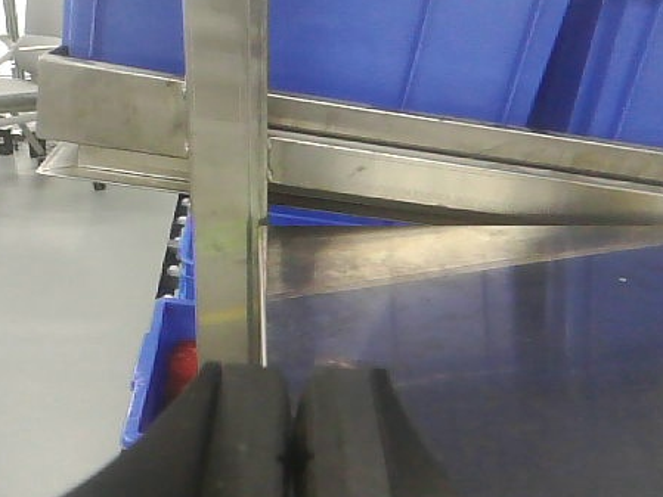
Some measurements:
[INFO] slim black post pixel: Slim black post not found
